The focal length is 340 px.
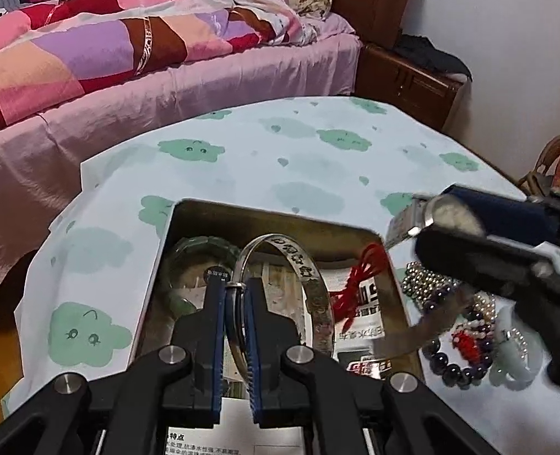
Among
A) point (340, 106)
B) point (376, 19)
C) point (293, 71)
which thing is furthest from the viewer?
point (376, 19)

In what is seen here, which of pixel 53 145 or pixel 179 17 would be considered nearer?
pixel 53 145

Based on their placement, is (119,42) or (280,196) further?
(119,42)

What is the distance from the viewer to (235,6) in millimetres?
1176

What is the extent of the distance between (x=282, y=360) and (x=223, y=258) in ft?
0.52

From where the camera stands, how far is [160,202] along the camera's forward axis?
266mm

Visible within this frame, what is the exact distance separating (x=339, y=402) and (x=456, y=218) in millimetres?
93

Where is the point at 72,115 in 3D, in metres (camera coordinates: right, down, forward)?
(-0.453, -0.243, 0.615)

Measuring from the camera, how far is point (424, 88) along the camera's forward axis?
1419mm

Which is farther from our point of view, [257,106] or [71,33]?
[71,33]

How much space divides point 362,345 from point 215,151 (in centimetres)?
23.1

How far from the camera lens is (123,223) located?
9.46 inches

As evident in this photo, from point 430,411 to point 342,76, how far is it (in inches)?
64.49

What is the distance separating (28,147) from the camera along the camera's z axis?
1.792ft

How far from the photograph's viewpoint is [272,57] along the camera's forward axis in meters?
1.10

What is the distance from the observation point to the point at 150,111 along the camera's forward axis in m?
0.77

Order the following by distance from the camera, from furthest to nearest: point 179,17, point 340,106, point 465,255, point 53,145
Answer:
point 179,17, point 53,145, point 340,106, point 465,255

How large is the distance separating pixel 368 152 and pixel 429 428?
1.223ft

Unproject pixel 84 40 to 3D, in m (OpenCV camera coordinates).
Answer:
(-0.468, -0.458, 0.636)

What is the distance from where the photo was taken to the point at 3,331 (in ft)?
2.12

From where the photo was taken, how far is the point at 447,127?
62.60 inches

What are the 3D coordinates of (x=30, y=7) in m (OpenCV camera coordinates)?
(-0.753, -0.681, 0.667)

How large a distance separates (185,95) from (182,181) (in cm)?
65.6
